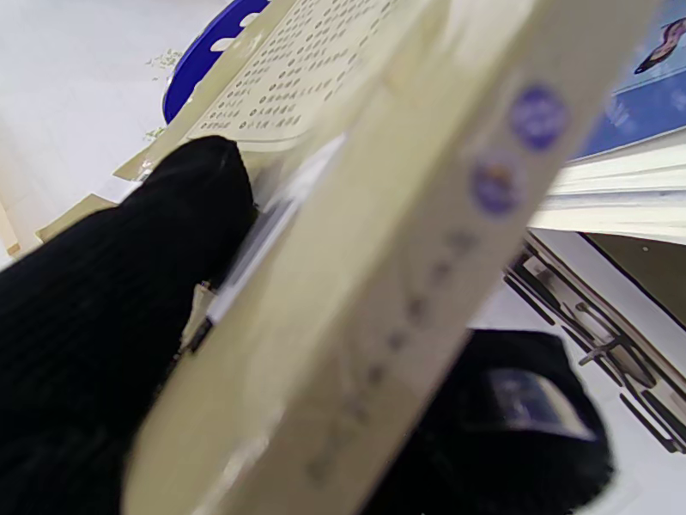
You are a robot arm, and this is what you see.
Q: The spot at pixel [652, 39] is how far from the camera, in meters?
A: The camera is 0.196 m from the spot at pixel [652, 39].
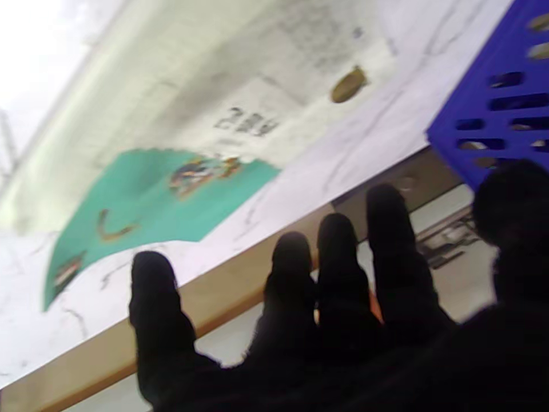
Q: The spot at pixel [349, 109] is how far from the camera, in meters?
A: The camera is 0.230 m from the spot at pixel [349, 109].
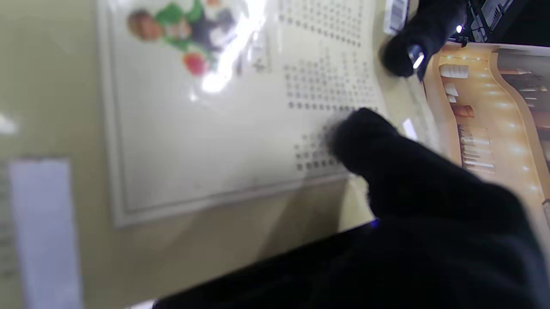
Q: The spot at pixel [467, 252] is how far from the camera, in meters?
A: The camera is 0.047 m from the spot at pixel [467, 252].
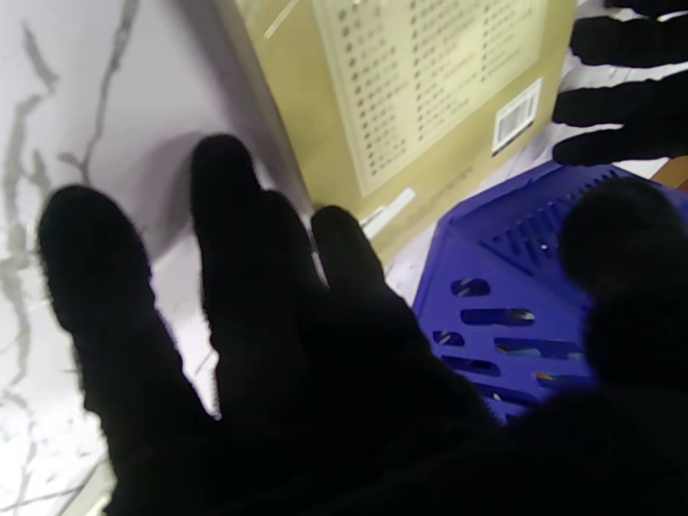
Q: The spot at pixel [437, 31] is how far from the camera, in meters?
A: The camera is 0.124 m from the spot at pixel [437, 31].
